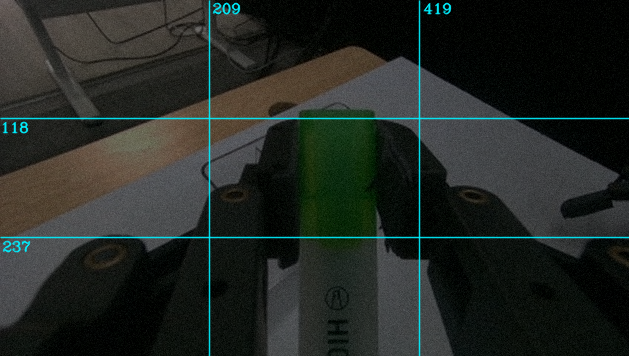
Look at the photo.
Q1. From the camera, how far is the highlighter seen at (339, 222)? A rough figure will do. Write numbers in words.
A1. Nine centimetres.

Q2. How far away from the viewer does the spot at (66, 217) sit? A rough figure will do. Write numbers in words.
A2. Twenty-seven centimetres.

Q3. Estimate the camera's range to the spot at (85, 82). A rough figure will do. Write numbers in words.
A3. One hundred forty-one centimetres.

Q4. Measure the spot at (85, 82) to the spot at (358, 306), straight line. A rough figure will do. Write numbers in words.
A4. One hundred seventy-three centimetres.

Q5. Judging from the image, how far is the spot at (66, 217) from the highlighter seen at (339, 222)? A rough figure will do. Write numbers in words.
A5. Twenty-eight centimetres.

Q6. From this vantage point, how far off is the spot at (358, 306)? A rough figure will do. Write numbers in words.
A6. Nine centimetres.

